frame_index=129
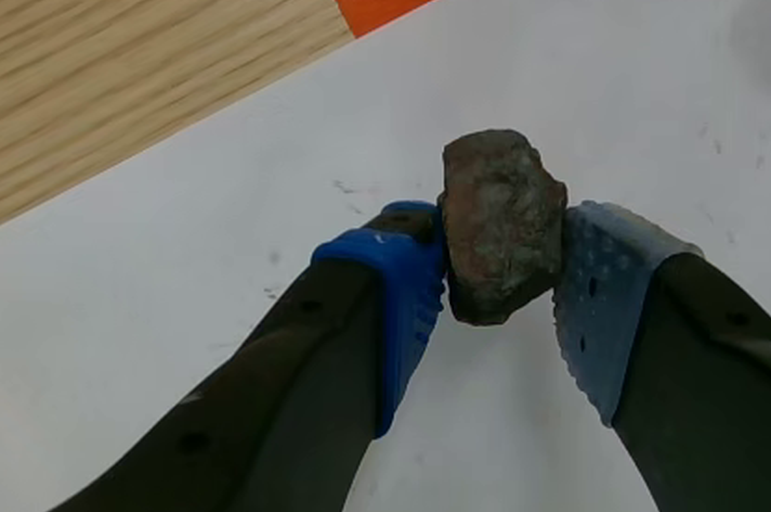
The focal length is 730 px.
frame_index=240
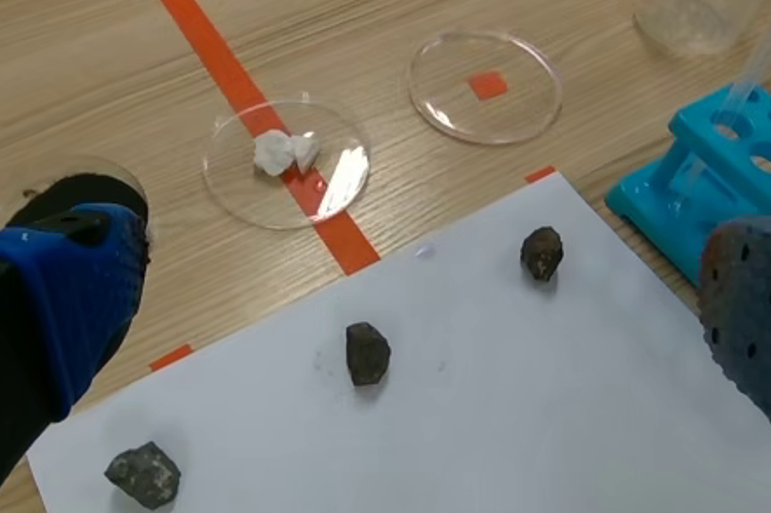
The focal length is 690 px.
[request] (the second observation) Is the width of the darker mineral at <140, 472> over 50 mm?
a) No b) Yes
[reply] a) No
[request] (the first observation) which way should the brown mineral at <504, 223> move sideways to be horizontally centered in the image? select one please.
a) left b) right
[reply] a) left
